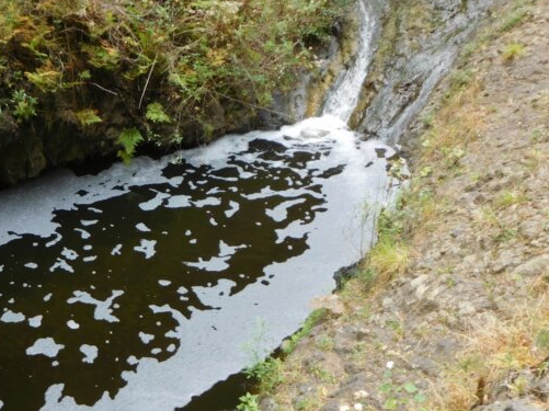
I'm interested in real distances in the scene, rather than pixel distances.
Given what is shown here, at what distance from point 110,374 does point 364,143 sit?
6.04 meters

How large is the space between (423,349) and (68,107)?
220 inches

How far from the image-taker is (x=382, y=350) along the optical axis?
14.8ft

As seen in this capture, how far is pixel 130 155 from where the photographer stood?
8159mm

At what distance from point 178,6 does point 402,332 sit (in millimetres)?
6333

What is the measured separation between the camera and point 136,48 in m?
7.79

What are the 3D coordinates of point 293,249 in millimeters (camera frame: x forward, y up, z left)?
(6811, -544, -223)

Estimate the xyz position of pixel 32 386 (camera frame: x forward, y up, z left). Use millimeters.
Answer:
(4859, -1662, 2227)

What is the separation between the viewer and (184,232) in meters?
6.97

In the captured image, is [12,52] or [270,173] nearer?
[12,52]

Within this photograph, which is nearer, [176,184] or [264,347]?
[264,347]

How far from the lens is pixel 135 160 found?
27.6 ft

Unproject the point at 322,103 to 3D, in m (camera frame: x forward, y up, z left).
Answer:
(10.53, 1.95, -0.91)

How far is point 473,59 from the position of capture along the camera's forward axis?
9.24 m

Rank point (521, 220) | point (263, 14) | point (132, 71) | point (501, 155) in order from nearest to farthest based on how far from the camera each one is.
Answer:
point (521, 220), point (501, 155), point (132, 71), point (263, 14)

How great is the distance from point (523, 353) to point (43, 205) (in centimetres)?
609

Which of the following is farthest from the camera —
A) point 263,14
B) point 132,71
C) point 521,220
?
point 263,14

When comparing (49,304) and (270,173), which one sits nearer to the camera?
(49,304)

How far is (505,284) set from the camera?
14.7 feet

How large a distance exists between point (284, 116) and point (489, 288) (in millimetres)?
6160

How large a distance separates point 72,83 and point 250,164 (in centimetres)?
293

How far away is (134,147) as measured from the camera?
807 centimetres

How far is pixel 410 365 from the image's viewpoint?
13.8 feet
